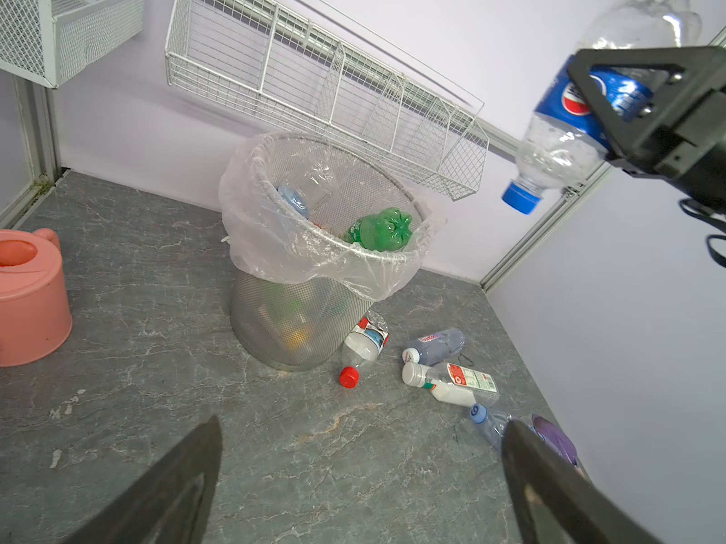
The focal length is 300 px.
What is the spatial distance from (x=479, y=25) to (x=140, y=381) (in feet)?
2.564

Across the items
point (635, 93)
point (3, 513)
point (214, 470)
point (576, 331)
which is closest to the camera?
point (214, 470)

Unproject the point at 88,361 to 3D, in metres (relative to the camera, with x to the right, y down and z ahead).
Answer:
(-0.357, 0.109, 0.388)

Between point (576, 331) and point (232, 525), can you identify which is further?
point (576, 331)

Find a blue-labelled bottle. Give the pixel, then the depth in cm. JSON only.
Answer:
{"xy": [562, 137], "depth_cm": 25.5}

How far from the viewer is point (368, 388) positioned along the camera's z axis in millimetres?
569

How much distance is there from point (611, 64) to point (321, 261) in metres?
0.275

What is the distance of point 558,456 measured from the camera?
0.258 feet

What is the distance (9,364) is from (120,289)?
0.483 feet

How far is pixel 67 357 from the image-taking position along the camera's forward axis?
381mm

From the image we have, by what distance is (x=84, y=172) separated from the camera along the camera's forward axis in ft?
1.964

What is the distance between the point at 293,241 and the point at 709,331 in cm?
84.9

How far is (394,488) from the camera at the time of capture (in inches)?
18.59

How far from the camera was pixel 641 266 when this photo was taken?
753 mm

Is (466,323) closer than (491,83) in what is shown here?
No

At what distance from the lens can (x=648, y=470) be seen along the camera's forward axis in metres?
0.687

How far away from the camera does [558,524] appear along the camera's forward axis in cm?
7.2

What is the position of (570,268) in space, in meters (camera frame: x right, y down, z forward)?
(0.591, -0.009, 0.894)
